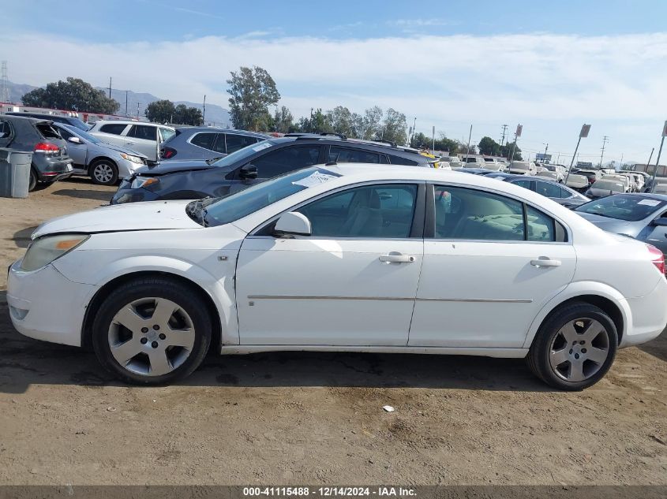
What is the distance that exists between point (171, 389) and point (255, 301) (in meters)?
0.84

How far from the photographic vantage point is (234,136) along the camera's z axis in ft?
41.0

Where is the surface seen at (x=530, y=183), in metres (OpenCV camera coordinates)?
(4.89, -1.65, 14.15)

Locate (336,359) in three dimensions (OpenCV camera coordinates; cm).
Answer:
(3, 92, 471)

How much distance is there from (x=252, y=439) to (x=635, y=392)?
125 inches

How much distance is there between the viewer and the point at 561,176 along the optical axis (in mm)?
43750

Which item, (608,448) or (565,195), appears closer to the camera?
(608,448)

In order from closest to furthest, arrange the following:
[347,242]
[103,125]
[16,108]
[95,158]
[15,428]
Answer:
[15,428] < [347,242] < [95,158] < [103,125] < [16,108]

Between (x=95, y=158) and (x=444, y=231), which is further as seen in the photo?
(x=95, y=158)

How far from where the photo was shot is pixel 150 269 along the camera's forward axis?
376 centimetres

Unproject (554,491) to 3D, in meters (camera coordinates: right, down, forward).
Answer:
(1.24, 1.36, 3.20)

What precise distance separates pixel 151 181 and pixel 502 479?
5.74 metres

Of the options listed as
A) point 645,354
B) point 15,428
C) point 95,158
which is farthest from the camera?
point 95,158

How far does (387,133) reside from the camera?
233ft

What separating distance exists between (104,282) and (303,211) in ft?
4.65

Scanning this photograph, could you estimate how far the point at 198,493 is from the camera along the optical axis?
2.88 meters

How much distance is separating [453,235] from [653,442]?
1.93 meters

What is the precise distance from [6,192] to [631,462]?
1163 centimetres

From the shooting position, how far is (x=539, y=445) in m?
3.66

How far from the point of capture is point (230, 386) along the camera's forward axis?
405 cm

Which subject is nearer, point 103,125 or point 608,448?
point 608,448

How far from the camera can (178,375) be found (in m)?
3.92

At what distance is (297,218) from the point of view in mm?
3803
